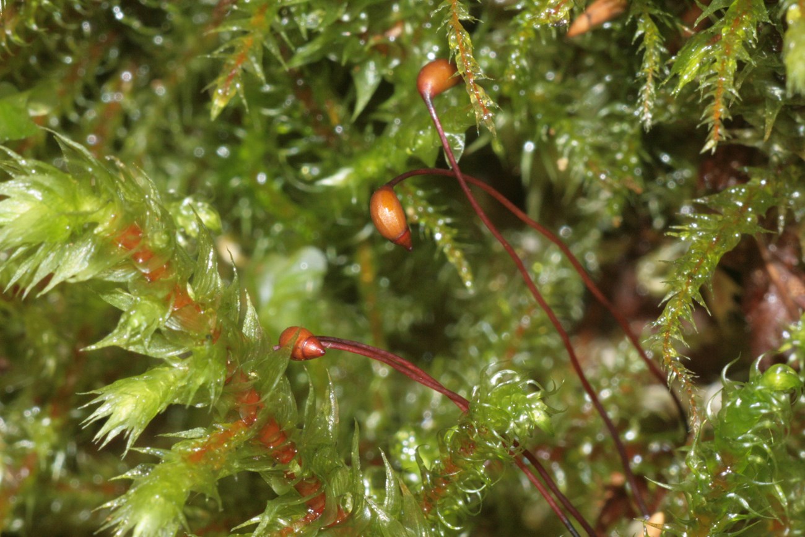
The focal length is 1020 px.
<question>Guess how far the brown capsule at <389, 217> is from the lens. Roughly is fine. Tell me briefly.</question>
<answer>Relative to the camera, the brown capsule at <389, 217> sits at a depth of 3 centimeters.</answer>
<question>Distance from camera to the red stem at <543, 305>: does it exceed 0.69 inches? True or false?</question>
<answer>true</answer>
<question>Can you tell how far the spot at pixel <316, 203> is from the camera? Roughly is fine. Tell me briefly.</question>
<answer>The spot at pixel <316, 203> appears at a camera distance of 4 centimeters.</answer>
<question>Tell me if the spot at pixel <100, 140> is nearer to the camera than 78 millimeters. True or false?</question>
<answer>true</answer>
